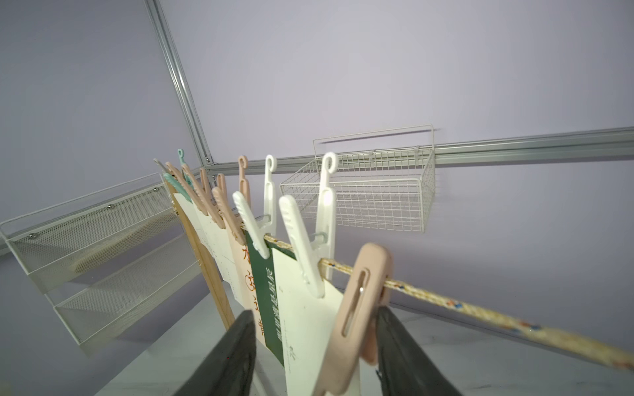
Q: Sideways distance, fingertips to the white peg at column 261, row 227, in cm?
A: That's 4.3 cm to the left.
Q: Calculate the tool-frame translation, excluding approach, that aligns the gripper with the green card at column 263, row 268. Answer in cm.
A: It's 4.6 cm to the left and 5.5 cm down.
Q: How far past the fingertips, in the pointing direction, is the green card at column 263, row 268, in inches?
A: Roughly 3.3 in.
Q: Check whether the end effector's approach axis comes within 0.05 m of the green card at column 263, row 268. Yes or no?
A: no
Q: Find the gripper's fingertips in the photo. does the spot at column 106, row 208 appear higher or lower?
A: The spot at column 106, row 208 is higher in the photo.
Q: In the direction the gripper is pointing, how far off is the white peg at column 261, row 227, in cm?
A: It's 8.3 cm.
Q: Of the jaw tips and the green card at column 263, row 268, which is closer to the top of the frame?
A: The green card at column 263, row 268 is closer to the top edge than the jaw tips.
